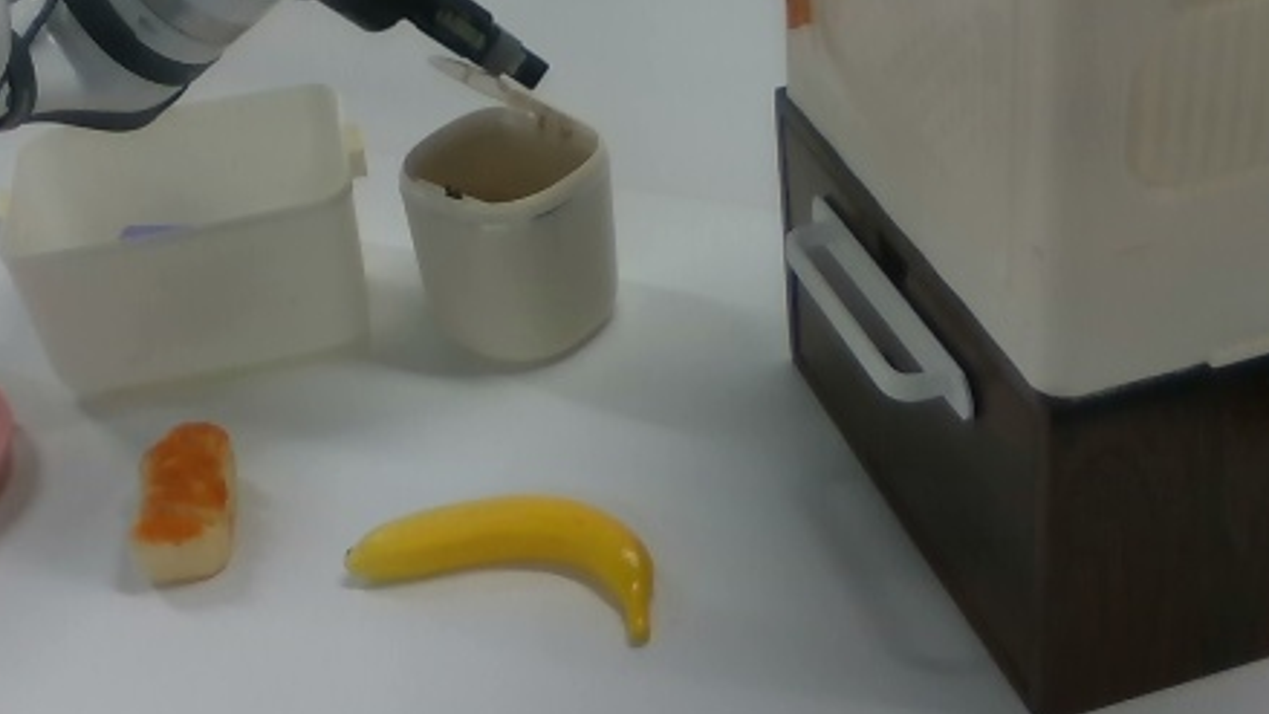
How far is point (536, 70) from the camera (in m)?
1.166
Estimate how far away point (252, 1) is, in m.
0.931
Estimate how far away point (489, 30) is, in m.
1.080
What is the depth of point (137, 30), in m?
0.935
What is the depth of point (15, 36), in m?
0.927
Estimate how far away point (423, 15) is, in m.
1.082
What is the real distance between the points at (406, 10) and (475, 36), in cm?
4.5
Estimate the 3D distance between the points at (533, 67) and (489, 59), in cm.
6.8
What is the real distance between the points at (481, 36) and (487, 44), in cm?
0.7
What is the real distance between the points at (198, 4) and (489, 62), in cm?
23.5
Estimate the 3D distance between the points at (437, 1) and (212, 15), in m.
0.191
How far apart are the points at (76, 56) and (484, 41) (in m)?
0.255
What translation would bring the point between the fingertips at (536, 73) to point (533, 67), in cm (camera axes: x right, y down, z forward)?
-0.2, -0.2, -2.0
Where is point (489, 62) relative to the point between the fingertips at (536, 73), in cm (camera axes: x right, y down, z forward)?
-3.0, 0.2, -7.9
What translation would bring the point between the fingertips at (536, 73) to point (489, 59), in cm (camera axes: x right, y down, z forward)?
-2.9, 0.0, -8.2
